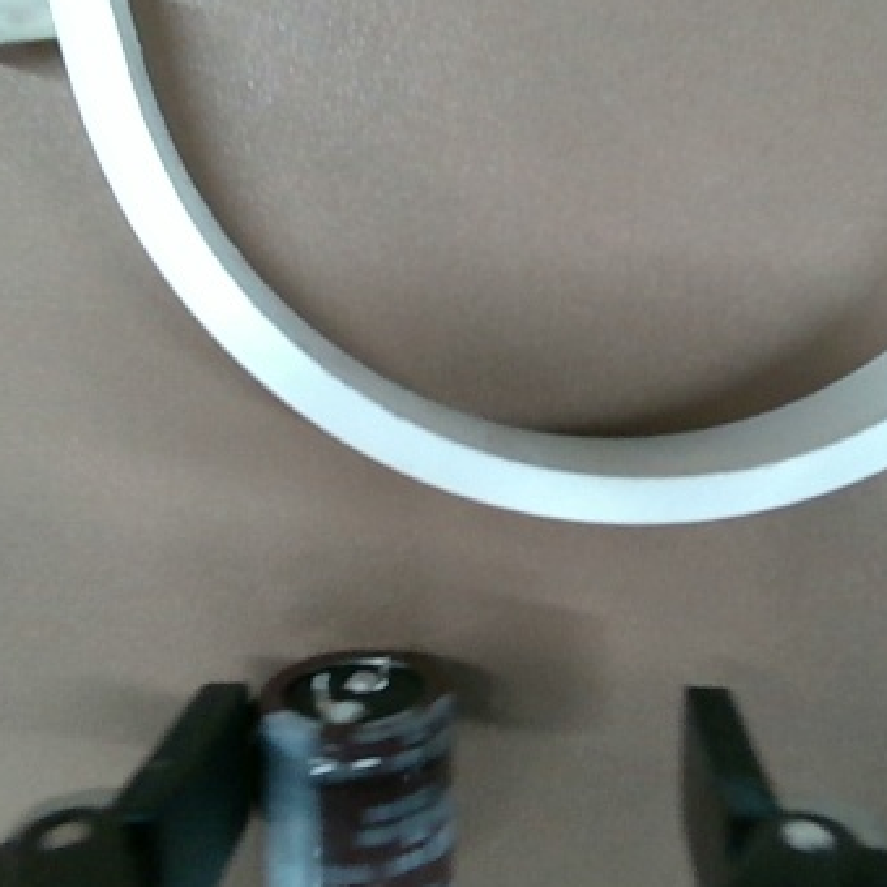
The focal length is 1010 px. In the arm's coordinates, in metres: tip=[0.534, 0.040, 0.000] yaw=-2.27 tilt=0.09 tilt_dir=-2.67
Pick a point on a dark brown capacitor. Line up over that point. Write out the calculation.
Dark brown capacitor: pixel (358, 815)
Where the gripper would land: (464, 764)
Offset right in the image: about -0.015 m
Offset up in the image: about 0.006 m, ignoring height (the point only appears below the landing spot because of the viewpoint)
Image right, in the arm's axes = (cos(yaw), sin(yaw)) = (cos(-2.27), sin(-2.27)) = (-0.644, -0.765)
Image up, in the arm's axes = (-sin(yaw), cos(yaw)) = (0.765, -0.644)
Move = offset right * image right + offset up * image up = -0.015 * (-0.644, -0.765) + 0.006 * (0.765, -0.644) = (0.014, 0.008) m
Goal = tip + move = (0.534, 0.040) + (0.014, 0.008) = (0.548, 0.048) m
Length of the move = sqrt(0.014^2 + 0.008^2) = 0.016 m
Lined up before moving (within 0.02 m)? 0.016 < 0.02, so yes
